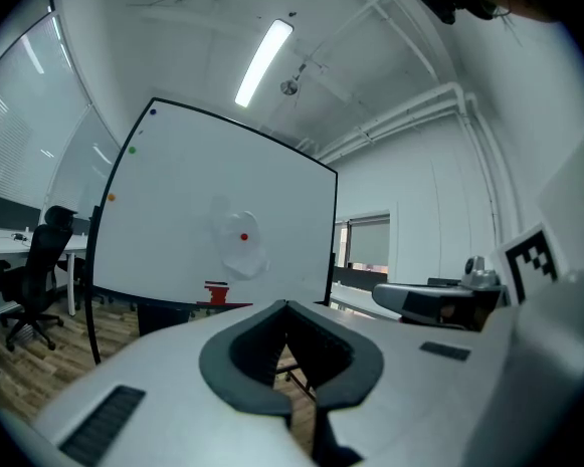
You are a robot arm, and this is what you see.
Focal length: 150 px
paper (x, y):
column 241, row 246
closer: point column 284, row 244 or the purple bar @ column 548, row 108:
No purple bar visible.
